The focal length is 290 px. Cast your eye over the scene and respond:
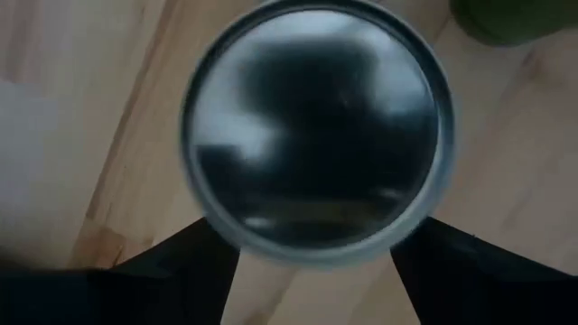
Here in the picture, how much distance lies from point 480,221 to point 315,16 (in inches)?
7.07

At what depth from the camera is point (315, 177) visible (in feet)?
0.241

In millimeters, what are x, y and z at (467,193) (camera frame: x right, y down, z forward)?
(111, 18, 183)

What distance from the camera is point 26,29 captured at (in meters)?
0.166

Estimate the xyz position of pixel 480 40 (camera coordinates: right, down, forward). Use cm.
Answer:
(10.3, -6.8, 15.7)

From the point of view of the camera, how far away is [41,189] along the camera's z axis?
0.190m

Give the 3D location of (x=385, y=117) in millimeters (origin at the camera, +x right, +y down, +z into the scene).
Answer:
(23, -12, 73)

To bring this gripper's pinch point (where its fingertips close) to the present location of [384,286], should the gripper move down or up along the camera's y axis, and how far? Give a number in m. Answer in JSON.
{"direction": "down", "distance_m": 0.065}

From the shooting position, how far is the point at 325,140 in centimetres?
7.3

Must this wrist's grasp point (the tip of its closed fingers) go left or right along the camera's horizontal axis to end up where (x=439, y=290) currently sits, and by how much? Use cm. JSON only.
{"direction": "right", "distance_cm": 2.8}

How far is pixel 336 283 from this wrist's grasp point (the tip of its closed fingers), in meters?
0.114

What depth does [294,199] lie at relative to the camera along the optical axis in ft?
0.241

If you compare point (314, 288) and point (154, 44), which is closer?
point (154, 44)

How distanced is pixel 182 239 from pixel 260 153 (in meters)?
0.029

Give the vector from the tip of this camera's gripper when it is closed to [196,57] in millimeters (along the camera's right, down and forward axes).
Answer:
(-64, -81, 57)

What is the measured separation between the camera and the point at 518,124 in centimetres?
17.1

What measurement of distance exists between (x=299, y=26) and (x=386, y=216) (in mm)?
52

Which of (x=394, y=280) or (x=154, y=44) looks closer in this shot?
(x=154, y=44)

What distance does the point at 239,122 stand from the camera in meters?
0.074

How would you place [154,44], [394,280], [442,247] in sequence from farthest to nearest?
[394,280]
[154,44]
[442,247]

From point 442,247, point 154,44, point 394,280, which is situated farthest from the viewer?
point 394,280

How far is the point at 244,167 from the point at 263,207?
0.011 metres

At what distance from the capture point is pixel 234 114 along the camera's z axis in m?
0.074

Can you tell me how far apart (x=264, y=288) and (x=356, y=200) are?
156 mm

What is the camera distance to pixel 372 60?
0.072 meters

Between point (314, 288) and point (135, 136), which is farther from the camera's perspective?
point (314, 288)

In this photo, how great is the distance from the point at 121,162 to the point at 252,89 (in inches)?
5.85
